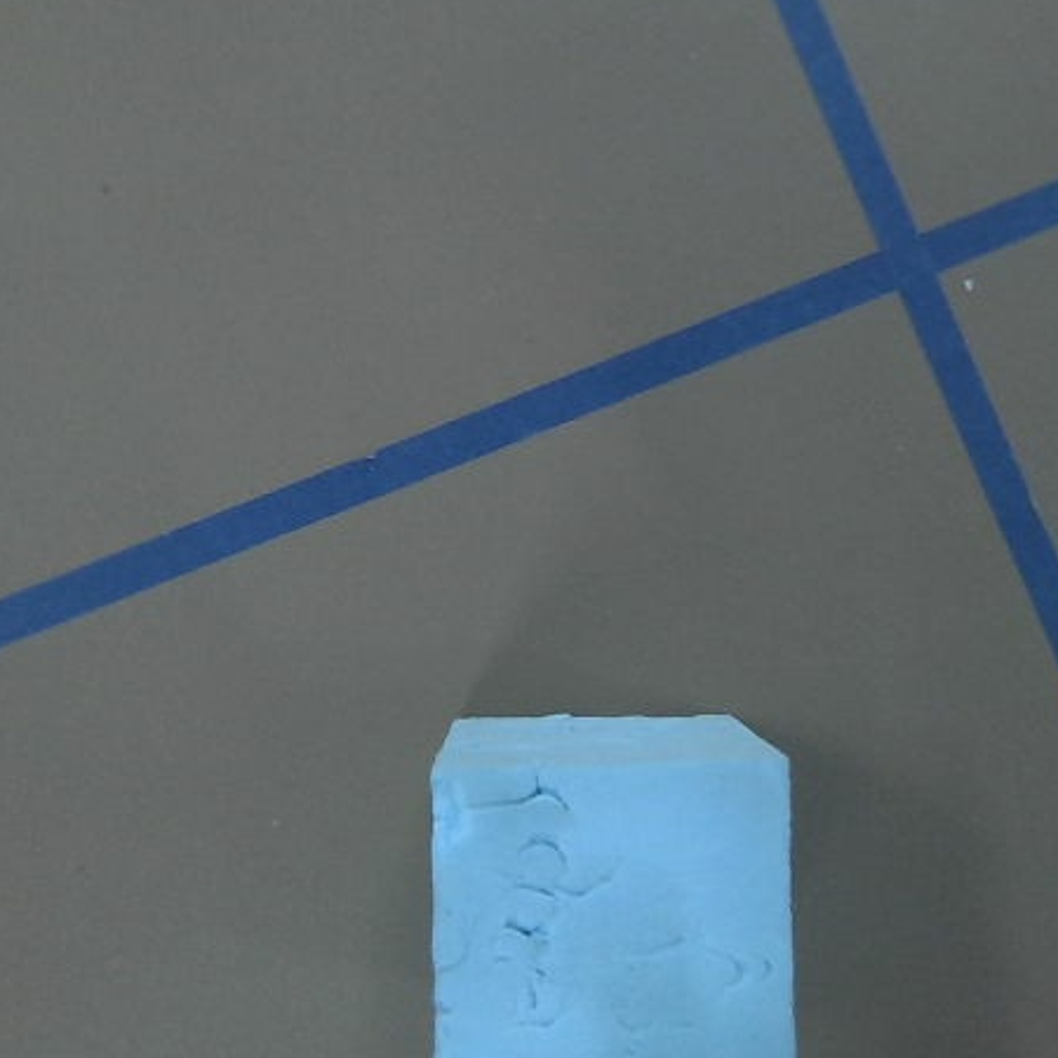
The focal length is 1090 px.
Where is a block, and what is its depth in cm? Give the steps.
Pixel: (614, 904)
Edges: (433, 895), (791, 895)
Apparent size = 791 - 433 = 358 px
Actual size ~ 5.9 cm
Distance = focal length * actual size / apparent size = 1090 * 5.9 / 358 = 18.0 cm
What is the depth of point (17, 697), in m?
0.237
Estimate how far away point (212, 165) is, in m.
0.244
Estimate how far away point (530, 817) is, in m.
0.180
